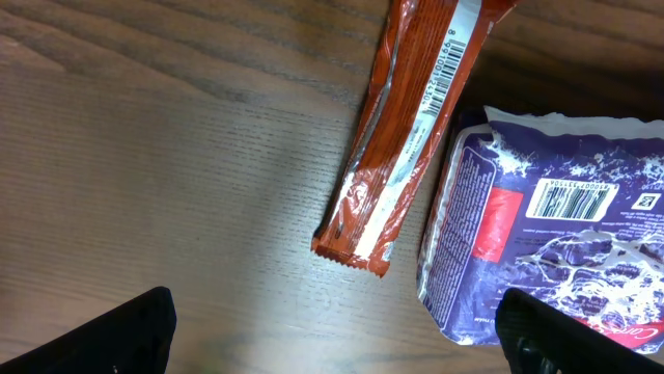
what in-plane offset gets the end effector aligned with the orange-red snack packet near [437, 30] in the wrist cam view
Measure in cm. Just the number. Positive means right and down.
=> (4.2, -6.9)
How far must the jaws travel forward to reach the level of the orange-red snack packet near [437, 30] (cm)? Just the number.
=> 7.9
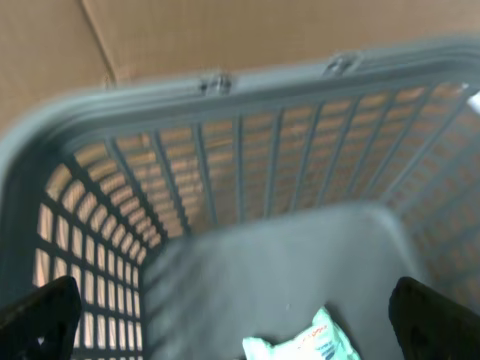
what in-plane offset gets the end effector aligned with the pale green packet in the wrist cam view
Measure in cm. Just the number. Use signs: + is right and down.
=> (9.5, 23.9)
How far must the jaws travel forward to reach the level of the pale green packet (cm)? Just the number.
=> 16.4
